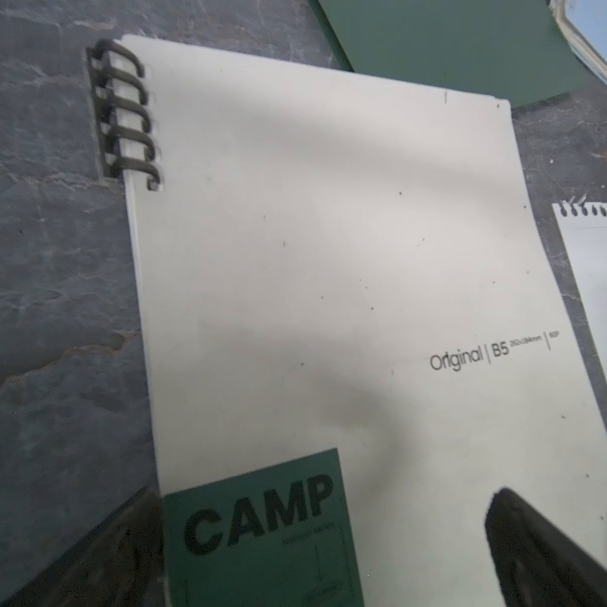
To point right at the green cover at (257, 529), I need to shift 2.1 cm to the left and 1.6 cm down.
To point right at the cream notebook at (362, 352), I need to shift 1.3 cm to the right and 1.4 cm up.
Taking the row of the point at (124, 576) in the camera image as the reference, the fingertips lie above it.
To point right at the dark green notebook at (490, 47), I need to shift 9.9 cm to the right and 12.7 cm up.
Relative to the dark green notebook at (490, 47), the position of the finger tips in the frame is lower.
